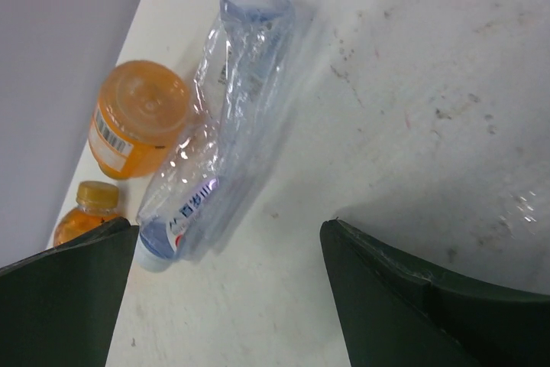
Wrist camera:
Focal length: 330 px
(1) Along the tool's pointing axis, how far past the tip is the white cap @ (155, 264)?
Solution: 17 millimeters.
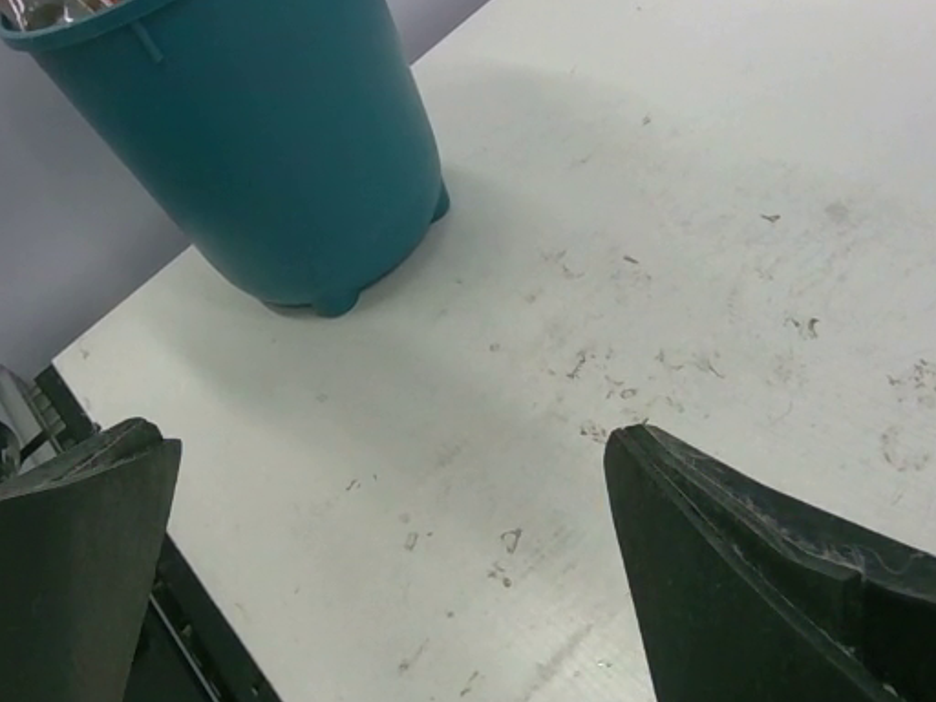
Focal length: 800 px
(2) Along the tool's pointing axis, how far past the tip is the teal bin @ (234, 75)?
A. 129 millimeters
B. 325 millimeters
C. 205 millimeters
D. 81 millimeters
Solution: B
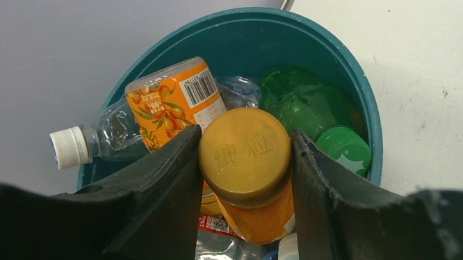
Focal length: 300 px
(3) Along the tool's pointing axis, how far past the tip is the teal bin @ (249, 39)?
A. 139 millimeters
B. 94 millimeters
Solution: A
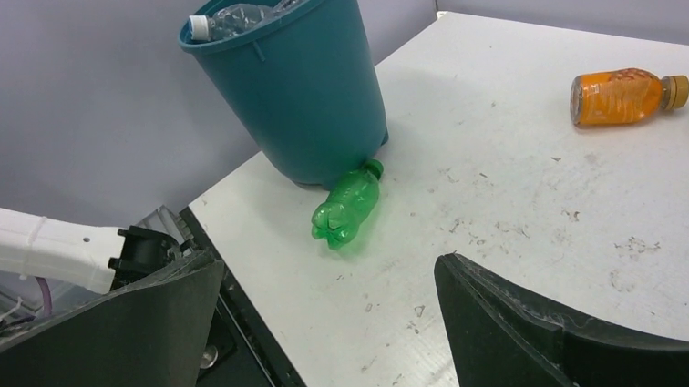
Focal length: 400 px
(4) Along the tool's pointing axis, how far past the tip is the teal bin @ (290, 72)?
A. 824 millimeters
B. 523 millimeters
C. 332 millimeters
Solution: C
